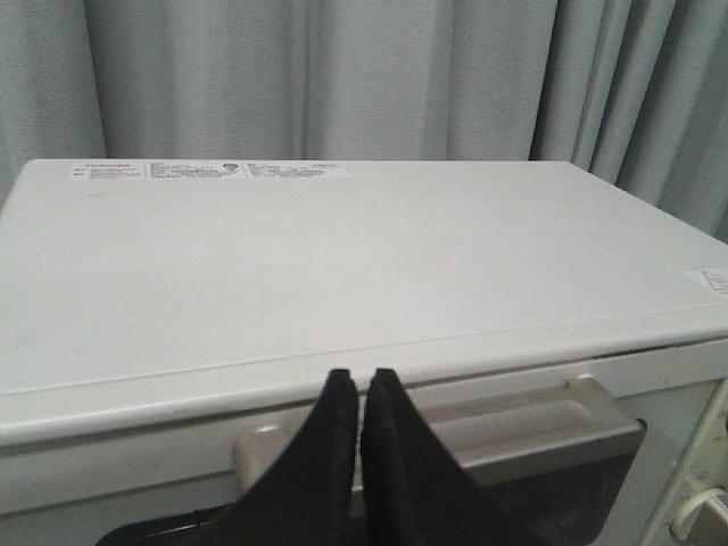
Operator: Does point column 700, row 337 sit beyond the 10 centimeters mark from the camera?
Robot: yes
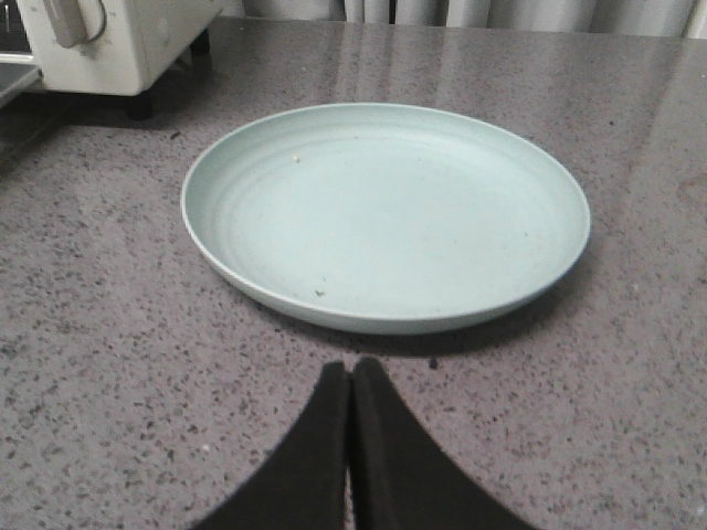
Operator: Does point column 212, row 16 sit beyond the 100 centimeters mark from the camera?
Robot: no
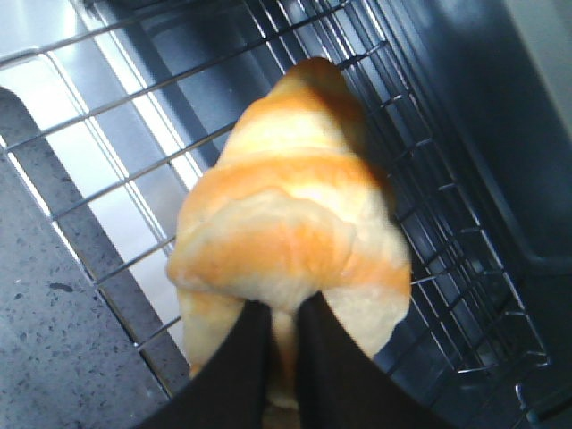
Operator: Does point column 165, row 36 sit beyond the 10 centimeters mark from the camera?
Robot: yes
